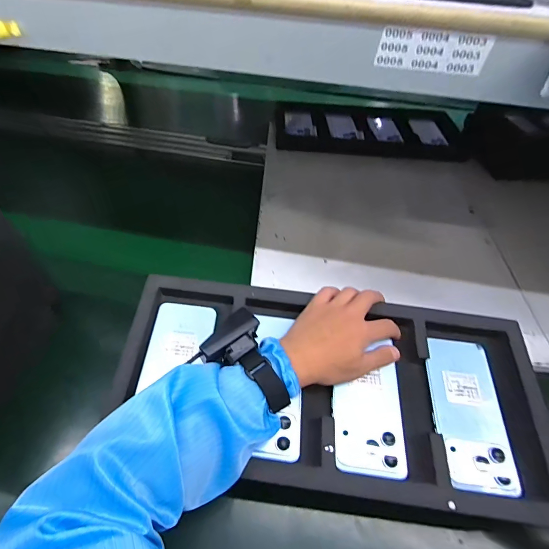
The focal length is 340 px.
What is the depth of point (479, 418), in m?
0.370
